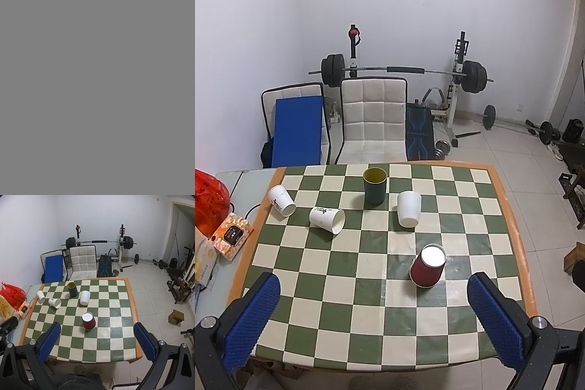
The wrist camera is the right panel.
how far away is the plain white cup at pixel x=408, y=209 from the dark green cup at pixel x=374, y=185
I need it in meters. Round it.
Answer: 0.12 meters
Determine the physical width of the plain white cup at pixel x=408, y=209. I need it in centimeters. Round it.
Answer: 7 centimeters
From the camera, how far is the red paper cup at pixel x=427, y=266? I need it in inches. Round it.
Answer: 19 inches
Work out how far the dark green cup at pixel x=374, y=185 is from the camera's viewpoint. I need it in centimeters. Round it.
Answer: 65 centimeters
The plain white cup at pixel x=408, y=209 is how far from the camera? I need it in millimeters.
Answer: 636 millimeters
